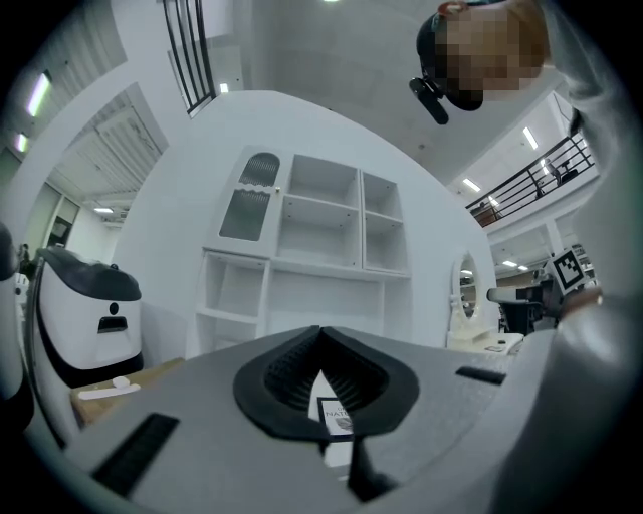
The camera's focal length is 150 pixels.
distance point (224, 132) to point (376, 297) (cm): 189
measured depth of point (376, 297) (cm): 92
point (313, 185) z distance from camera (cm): 100
